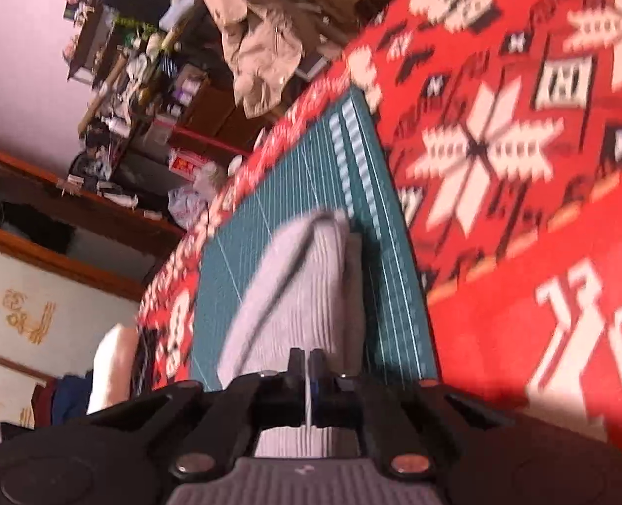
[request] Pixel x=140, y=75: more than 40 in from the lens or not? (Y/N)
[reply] Y
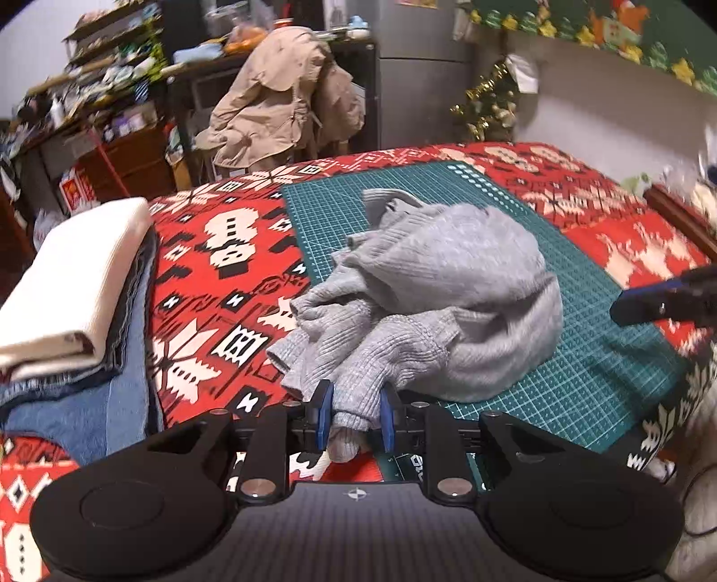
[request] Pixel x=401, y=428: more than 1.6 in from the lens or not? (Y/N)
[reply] Y
